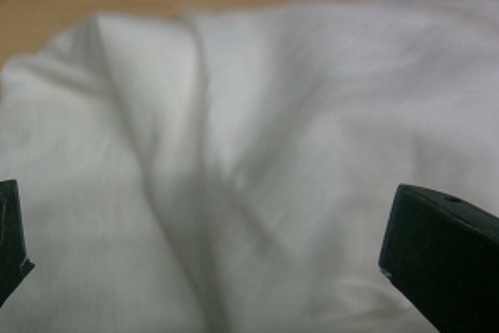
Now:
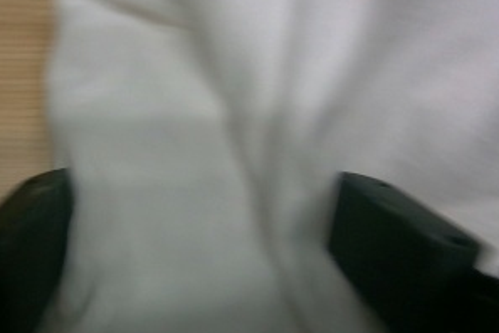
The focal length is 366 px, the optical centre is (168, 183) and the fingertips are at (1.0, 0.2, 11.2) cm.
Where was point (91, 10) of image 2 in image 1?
[30, 83]
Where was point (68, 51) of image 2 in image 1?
[6, 117]
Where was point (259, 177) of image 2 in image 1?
[173, 227]
